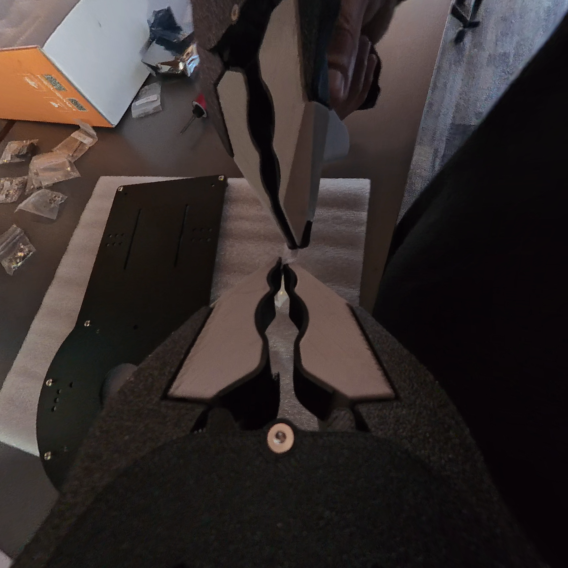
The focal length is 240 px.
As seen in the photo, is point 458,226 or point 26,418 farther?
point 26,418

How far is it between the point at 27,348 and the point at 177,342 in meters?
0.27

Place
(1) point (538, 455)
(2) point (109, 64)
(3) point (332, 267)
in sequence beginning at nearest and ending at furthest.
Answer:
1. (1) point (538, 455)
2. (3) point (332, 267)
3. (2) point (109, 64)

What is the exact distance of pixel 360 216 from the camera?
206 millimetres

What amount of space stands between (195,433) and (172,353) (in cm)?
3.0

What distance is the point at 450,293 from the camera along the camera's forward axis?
13.8 cm

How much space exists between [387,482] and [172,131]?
1.214 ft

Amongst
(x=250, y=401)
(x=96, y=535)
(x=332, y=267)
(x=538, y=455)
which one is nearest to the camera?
(x=96, y=535)

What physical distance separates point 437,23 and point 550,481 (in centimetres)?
40.0

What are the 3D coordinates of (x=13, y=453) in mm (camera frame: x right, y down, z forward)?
(-236, 148, 208)

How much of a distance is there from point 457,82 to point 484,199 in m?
2.12

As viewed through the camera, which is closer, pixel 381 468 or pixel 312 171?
pixel 381 468

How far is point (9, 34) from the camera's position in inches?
12.03

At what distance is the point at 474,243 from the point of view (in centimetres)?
12.6

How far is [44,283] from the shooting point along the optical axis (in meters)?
0.26

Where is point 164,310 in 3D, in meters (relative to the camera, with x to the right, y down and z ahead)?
(-0.104, 0.023, 0.206)

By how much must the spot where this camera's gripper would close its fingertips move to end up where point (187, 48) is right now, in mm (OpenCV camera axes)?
(-125, -289, 155)

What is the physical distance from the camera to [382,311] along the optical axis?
0.18 metres

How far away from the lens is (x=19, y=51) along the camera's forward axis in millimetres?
243

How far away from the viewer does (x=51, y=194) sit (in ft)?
0.98

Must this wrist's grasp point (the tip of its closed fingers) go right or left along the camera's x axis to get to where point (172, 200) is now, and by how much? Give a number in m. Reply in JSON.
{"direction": "left", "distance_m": 0.113}

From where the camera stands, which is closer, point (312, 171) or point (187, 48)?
point (312, 171)

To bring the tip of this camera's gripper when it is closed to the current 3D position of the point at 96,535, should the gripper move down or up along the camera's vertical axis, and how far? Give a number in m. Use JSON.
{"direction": "down", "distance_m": 0.056}

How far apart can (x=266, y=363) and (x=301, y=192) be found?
3.31 inches

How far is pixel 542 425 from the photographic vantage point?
0.10m

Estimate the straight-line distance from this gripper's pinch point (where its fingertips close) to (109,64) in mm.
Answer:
357

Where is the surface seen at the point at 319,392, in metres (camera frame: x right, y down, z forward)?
(0.010, 0.031, 0.068)
